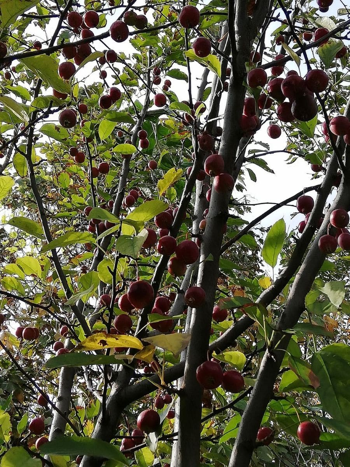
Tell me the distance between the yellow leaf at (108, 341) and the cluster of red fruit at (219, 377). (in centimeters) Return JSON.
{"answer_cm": 13.5}
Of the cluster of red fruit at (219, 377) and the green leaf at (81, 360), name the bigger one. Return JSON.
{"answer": "green leaf"}
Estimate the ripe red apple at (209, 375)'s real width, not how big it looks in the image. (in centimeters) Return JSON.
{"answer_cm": 2.8}
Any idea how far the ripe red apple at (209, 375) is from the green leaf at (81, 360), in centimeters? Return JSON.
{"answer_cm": 14.3}
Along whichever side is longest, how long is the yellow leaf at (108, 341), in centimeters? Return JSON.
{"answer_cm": 6.5}
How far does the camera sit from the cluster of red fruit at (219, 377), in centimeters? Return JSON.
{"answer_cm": 64.3}
